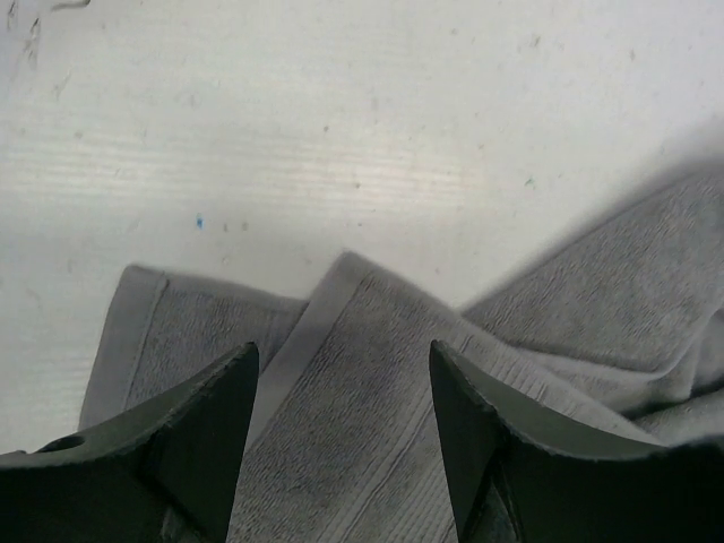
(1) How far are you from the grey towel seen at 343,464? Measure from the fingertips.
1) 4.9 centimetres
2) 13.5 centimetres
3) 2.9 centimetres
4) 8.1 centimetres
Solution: 4
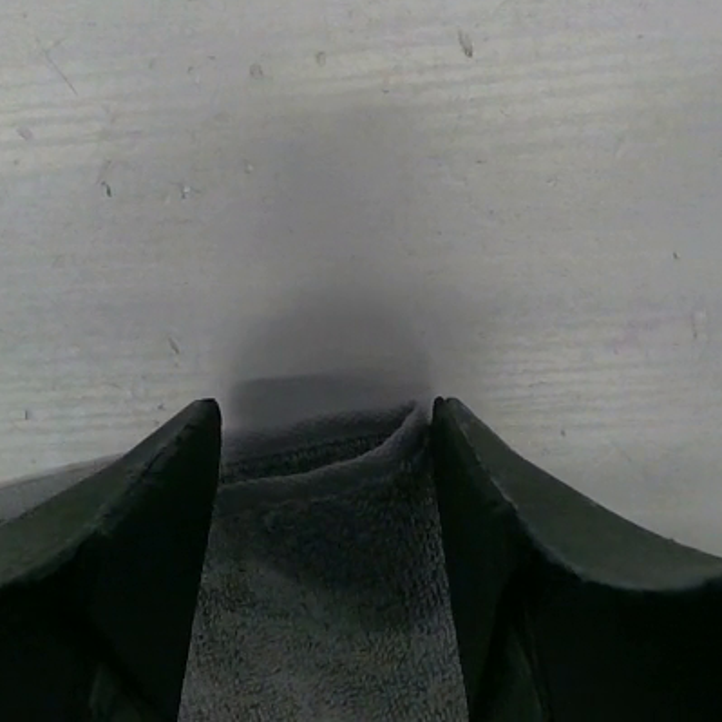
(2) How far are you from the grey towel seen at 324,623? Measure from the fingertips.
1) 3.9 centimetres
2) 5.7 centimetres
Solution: 2
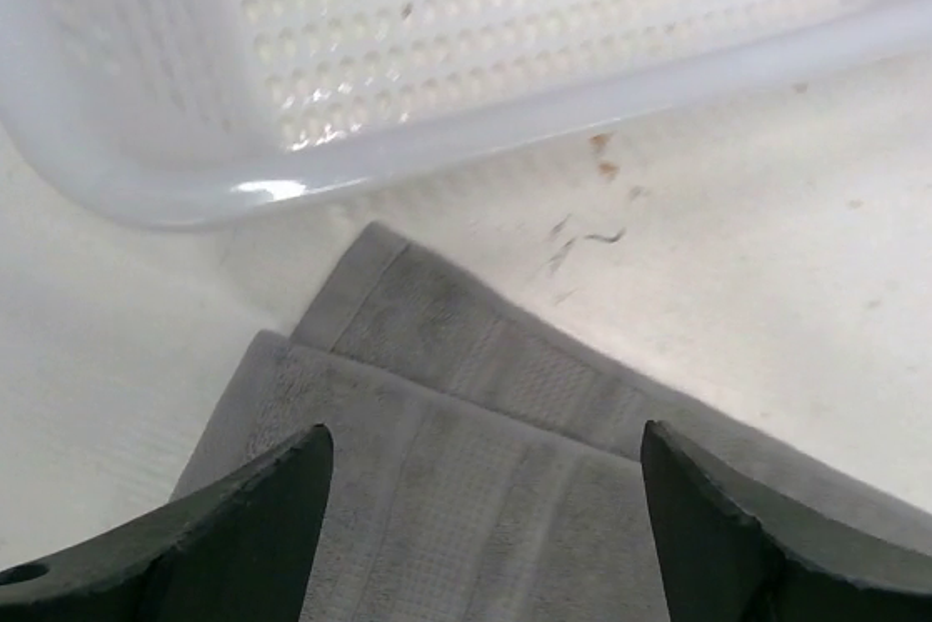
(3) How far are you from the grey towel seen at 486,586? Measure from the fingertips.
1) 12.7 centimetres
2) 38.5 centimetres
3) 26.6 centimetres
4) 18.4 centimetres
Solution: 1
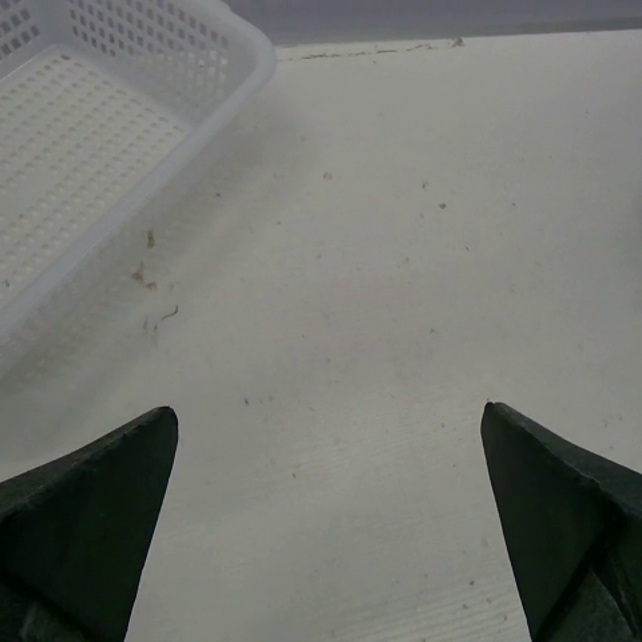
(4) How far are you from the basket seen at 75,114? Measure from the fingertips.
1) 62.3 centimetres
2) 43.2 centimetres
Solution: 2
